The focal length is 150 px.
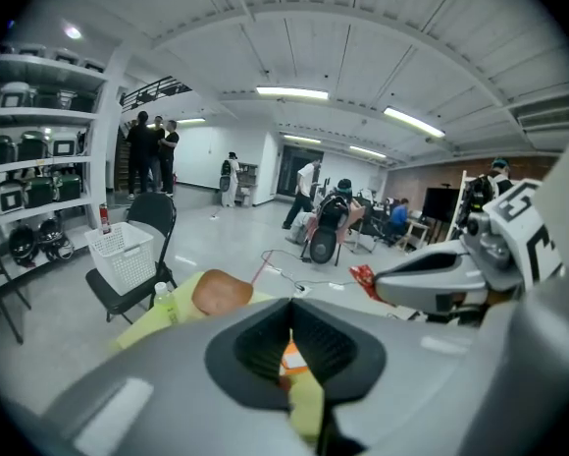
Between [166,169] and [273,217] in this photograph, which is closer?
[166,169]

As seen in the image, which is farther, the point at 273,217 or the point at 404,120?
the point at 273,217

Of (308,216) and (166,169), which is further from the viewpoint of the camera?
(166,169)

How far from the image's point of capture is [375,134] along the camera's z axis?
3358 millimetres

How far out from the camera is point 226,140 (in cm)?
416.3

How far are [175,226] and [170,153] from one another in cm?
162.8

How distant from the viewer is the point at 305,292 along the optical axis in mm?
1286

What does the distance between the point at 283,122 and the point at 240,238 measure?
410.5cm

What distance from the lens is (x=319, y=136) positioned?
170.83 inches

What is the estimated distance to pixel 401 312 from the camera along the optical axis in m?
1.15

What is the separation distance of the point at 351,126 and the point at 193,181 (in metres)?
5.40

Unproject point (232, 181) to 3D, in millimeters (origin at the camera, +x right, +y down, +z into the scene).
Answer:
(-1366, -1206, 3635)

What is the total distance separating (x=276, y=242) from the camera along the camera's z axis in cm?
234.4

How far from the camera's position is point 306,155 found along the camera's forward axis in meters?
5.00

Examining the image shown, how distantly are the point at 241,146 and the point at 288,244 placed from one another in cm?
357.1

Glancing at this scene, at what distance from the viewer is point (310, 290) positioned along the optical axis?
1.36 meters

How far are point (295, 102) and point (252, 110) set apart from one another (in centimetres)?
175.5

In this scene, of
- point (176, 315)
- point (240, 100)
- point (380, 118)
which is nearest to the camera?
point (176, 315)

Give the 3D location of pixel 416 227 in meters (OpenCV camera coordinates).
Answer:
(3.649, 0.006, 3.272)

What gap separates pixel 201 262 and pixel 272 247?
0.99 m

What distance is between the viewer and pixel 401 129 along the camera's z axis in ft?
8.42

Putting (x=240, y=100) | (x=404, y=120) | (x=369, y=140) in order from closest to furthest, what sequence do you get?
(x=404, y=120) < (x=240, y=100) < (x=369, y=140)

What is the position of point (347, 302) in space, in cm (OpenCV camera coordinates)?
(60.1, 71.5, 127.0)
